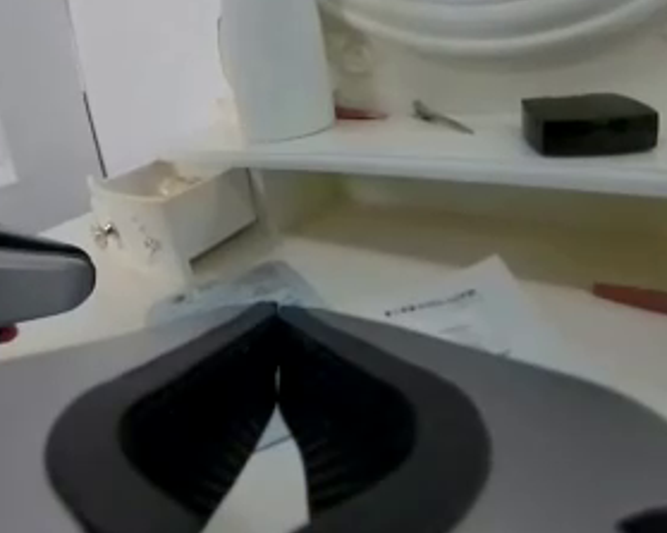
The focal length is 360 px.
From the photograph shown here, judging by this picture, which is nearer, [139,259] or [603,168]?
[603,168]

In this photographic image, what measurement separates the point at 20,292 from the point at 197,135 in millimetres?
300

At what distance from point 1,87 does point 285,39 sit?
890 mm

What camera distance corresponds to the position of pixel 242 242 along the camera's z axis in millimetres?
331

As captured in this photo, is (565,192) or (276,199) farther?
(276,199)

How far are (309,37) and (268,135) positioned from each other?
0.293 feet

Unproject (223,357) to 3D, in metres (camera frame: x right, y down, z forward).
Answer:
(-0.026, 0.023, 0.089)

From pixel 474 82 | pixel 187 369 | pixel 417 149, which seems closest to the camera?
pixel 187 369

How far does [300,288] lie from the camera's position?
266 mm

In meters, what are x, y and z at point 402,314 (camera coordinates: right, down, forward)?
(0.040, 0.028, 0.217)

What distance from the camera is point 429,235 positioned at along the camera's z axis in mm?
299

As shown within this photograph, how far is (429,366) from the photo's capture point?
8.4 centimetres

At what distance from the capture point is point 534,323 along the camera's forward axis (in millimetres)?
200

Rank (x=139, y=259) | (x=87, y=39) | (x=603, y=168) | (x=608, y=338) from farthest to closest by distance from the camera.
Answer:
(x=87, y=39) > (x=139, y=259) > (x=608, y=338) > (x=603, y=168)

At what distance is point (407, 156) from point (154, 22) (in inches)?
20.30

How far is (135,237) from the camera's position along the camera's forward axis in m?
0.271

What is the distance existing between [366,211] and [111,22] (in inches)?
26.34

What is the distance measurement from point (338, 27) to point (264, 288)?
0.232m

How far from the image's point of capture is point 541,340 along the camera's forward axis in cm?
19.1

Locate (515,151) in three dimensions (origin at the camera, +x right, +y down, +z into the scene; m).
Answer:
(0.103, -0.058, 0.186)

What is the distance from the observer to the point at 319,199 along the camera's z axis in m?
0.367

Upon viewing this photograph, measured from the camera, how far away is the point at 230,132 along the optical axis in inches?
13.66
